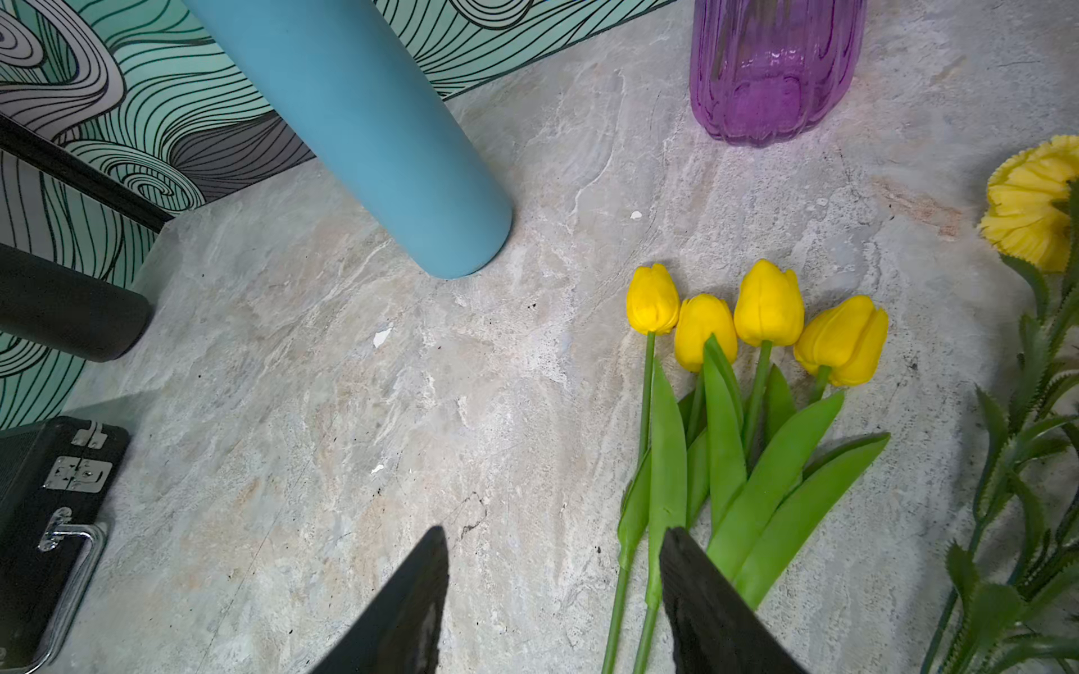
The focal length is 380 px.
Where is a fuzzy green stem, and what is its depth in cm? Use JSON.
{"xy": [766, 345], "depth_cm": 21.2}
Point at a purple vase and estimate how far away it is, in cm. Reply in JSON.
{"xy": [773, 57], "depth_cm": 23.7}
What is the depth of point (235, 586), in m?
0.302
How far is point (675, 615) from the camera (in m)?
0.086
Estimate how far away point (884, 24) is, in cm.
30.2
